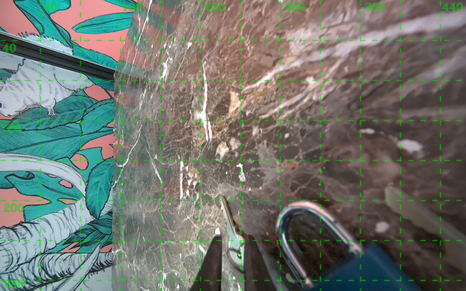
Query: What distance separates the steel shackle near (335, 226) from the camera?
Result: 6.6 centimetres from the camera.
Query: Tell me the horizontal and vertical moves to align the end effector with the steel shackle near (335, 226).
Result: Approximately 4.3 centimetres right and 3.2 centimetres up.
